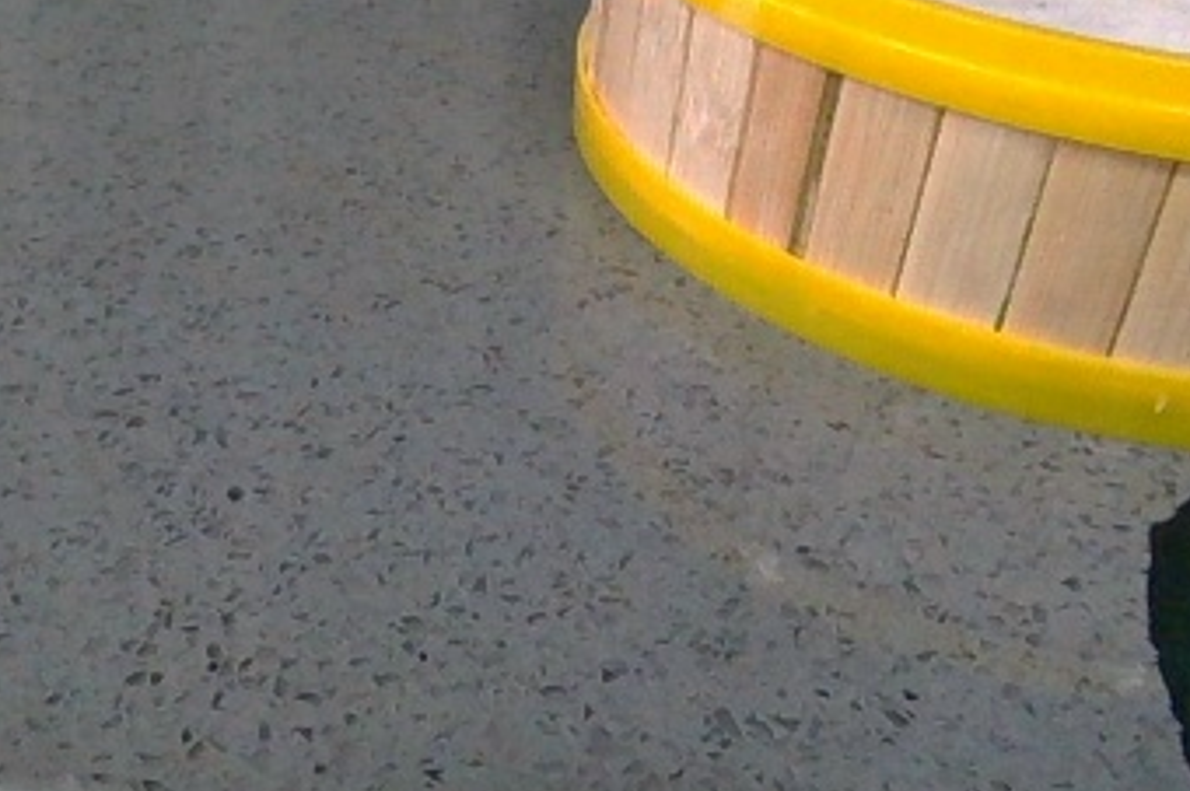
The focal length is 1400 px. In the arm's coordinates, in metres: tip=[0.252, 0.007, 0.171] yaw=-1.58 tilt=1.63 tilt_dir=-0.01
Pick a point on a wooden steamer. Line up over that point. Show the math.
Wooden steamer: pixel (1048, 222)
Going straight down, the gripper lands: below the image
Offset right in the image: about 0.091 m
Offset up in the image: about 0.121 m
Image right, in the arm's axes = (cos(yaw), sin(yaw)) = (cos(-1.58), sin(-1.58)) = (-0.009, -1.000)
Image up, in the arm's axes = (-sin(yaw), cos(yaw)) = (1.000, -0.009)
Move = offset right * image right + offset up * image up = 0.091 * (-0.009, -1.000) + 0.121 * (1.000, -0.009) = (0.120, -0.092) m
Target = tip + move = (0.252, 0.007) + (0.120, -0.092) = (0.372, -0.085) m
Length of the move = sqrt(0.120^2 + (-0.092)^2) = 0.151 m
Lined up to begin with (within 0.02 m)? 0.151 >= 0.02, so no
